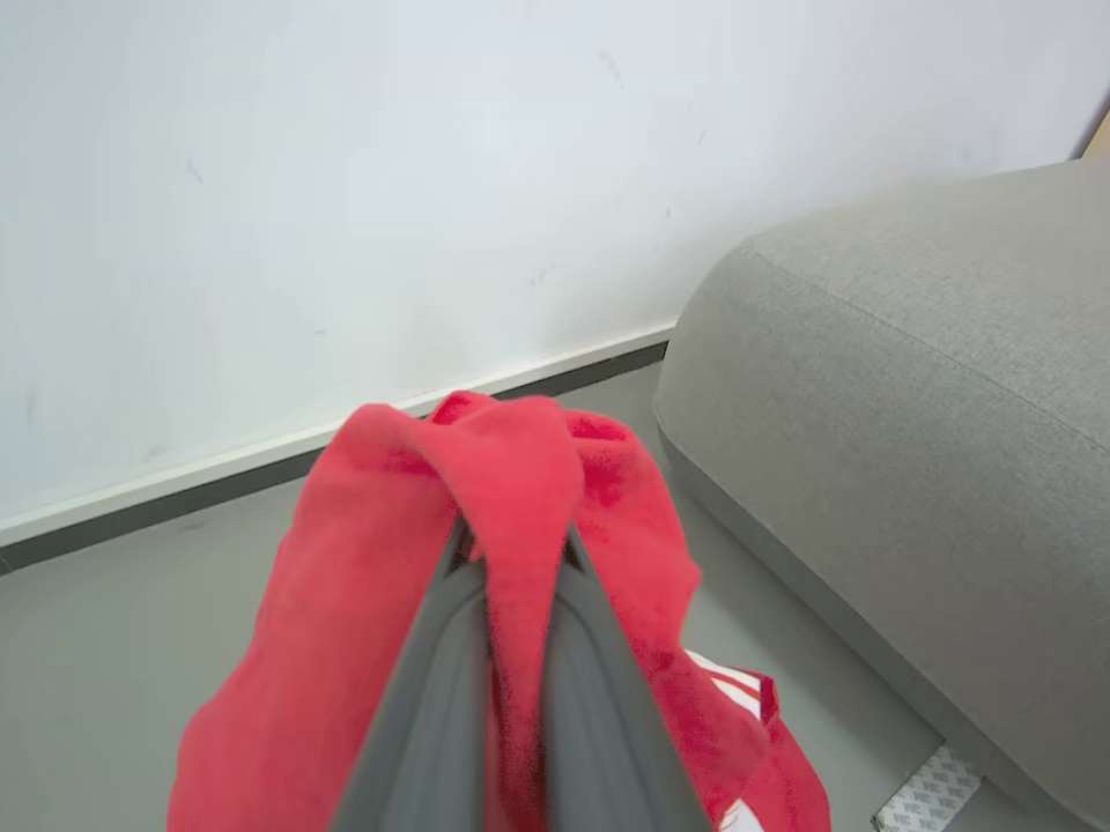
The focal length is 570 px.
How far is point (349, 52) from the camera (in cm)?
47.7
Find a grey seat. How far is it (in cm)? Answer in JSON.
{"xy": [974, 439], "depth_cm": 38.4}
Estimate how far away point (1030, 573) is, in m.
0.36
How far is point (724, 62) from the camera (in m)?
0.66
